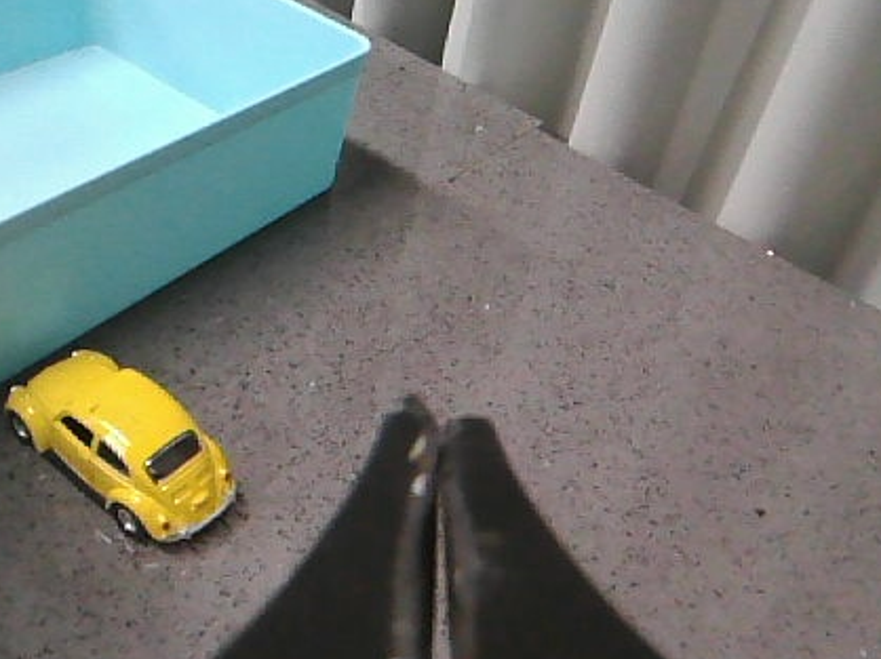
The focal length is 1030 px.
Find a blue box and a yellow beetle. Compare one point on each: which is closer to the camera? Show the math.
Blue box: at (74, 106), depth ≈ 65.1 cm
Yellow beetle: at (89, 411), depth ≈ 42.5 cm
Comparison: 42.5 < 65.1
Closer: yellow beetle
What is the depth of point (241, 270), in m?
0.561
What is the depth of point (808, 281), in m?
0.648
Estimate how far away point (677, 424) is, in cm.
52.8
